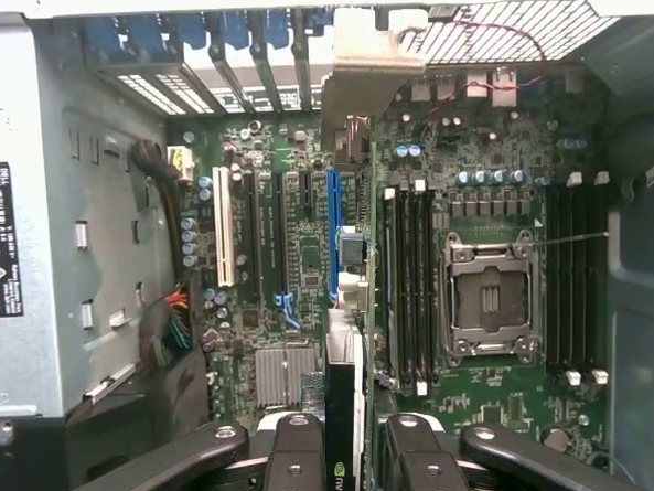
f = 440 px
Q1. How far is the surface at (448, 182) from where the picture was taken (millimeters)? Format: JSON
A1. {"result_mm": 325}

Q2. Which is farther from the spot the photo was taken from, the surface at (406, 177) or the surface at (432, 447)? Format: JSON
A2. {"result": "surface at (406, 177)"}

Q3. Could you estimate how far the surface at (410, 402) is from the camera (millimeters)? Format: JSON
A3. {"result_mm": 332}

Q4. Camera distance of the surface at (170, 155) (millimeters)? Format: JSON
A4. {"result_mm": 295}

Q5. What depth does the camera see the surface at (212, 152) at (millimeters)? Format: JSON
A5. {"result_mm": 322}

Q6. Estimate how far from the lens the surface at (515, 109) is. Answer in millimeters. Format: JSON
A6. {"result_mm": 323}

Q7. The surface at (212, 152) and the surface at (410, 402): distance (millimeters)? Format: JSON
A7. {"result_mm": 241}

